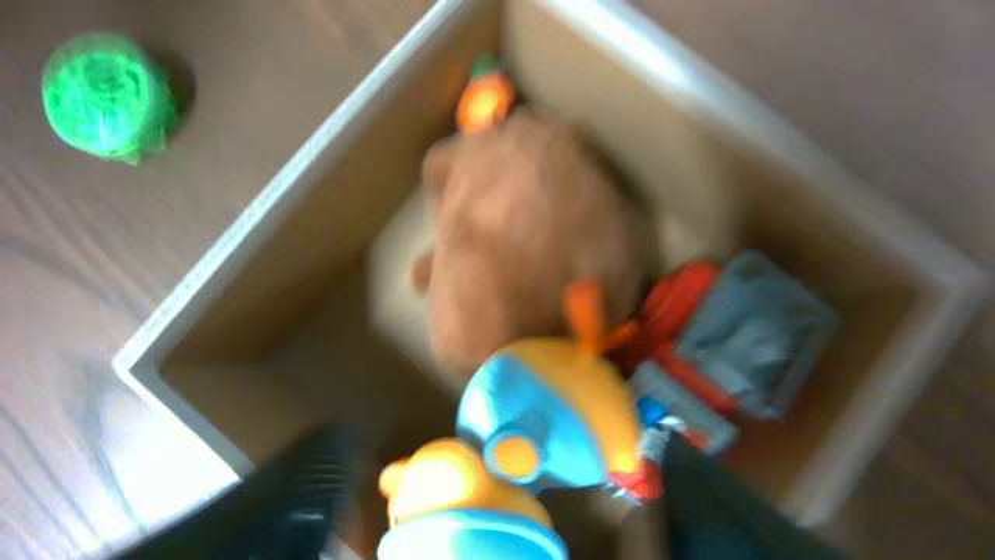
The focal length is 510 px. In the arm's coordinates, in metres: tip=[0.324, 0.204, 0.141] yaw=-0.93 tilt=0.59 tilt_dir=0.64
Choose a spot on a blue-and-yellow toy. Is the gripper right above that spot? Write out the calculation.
Blue-and-yellow toy: pixel (548, 420)
Where the gripper would land: (492, 436)
Gap right in the image: about 0.015 m
Gap up in the image: about 0.003 m
Image right, in the arm's axes = (cos(yaw), sin(yaw)) = (cos(-0.93), sin(-0.93)) = (0.598, -0.802)
Image up, in the arm's axes = (-sin(yaw), cos(yaw)) = (0.802, 0.598)
Move = gap right * image right + gap up * image up = 0.015 * (0.598, -0.802) + 0.003 * (0.802, 0.598) = (0.011, -0.010) m
Goal = tip + move = (0.324, 0.204) + (0.011, -0.010) = (0.335, 0.194) m
Distance to move = sqrt(0.011^2 + (-0.010)^2) = 0.015 m
Lined up (within 0.02 m)? 0.015 < 0.02, so yes
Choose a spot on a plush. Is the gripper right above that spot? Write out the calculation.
Plush: pixel (534, 215)
Where the gripper would land: (492, 436)
Gap right in the image: about 0.013 m
Gap up in the image: about 0.066 m
Image right, in the arm's axes = (cos(yaw), sin(yaw)) = (cos(-0.93), sin(-0.93)) = (0.598, -0.802)
Image up, in the arm's axes = (-sin(yaw), cos(yaw)) = (0.802, 0.598)
Move = gap right * image right + gap up * image up = 0.013 * (0.598, -0.802) + 0.066 * (0.802, 0.598) = (0.061, 0.029) m
Goal = tip + move = (0.324, 0.204) + (0.061, 0.029) = (0.385, 0.233) m
Distance to move = sqrt(0.061^2 + 0.029^2) = 0.068 m
Lined up (within 0.02 m)? 0.068 >= 0.02, so no
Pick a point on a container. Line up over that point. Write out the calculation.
Container: pixel (277, 347)
Where the gripper would land: (492, 436)
Gap right in the image: about -0.101 m
Gap up in the image: about 0.024 m
Image right, in the arm's axes = (cos(yaw), sin(yaw)) = (cos(-0.93), sin(-0.93)) = (0.598, -0.802)
Image up, in the arm's axes = (-sin(yaw), cos(yaw)) = (0.802, 0.598)
Move = gap right * image right + gap up * image up = -0.101 * (0.598, -0.802) + 0.024 * (0.802, 0.598) = (-0.041, 0.095) m
Goal = tip + move = (0.324, 0.204) + (-0.041, 0.095) = (0.283, 0.299) m
Distance to move = sqrt((-0.041)^2 + 0.095^2) = 0.103 m
Lined up before the move (within 0.02 m)? 0.103 >= 0.02, so no
